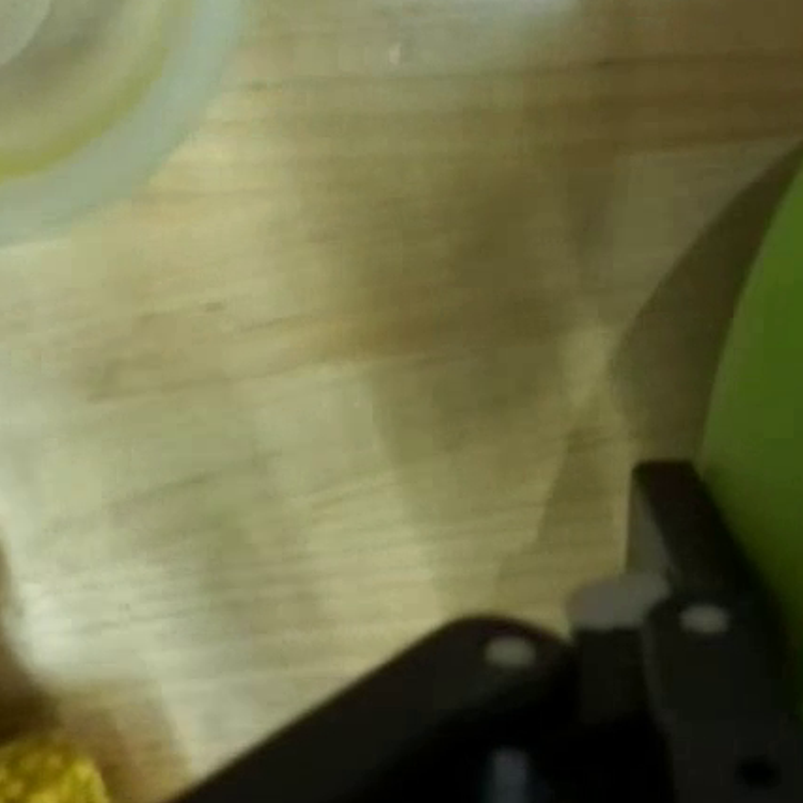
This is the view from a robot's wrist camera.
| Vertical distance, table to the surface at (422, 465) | 0 cm |
